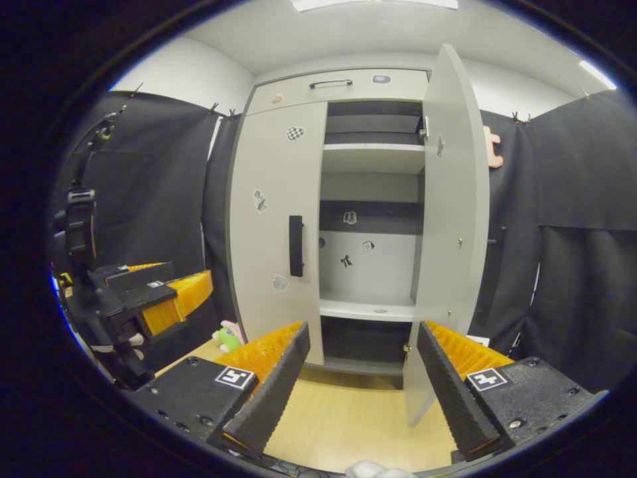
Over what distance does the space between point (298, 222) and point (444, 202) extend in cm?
28.6

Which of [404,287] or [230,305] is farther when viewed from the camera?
[230,305]

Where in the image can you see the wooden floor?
(342,418)

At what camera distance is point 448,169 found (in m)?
0.228

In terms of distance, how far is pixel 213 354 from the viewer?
692 millimetres

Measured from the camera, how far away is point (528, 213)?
0.669 meters

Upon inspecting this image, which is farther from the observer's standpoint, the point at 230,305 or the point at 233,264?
the point at 230,305

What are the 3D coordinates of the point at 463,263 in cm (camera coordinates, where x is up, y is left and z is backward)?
(-2.7, -14.2, -17.4)

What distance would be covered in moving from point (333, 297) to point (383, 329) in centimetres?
24.9

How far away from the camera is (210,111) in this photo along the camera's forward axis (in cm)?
90.6

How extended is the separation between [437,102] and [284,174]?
363 millimetres

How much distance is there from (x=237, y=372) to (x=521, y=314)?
1.379 meters

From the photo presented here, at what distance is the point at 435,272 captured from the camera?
0.291m

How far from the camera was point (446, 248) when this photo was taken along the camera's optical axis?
242 mm

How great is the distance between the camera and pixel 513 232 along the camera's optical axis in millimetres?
717

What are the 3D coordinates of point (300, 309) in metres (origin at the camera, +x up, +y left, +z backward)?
(-0.201, 0.051, -0.519)

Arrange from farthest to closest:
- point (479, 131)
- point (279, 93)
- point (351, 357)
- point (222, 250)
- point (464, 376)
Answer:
point (222, 250) → point (351, 357) → point (279, 93) → point (479, 131) → point (464, 376)

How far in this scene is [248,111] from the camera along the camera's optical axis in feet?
1.649
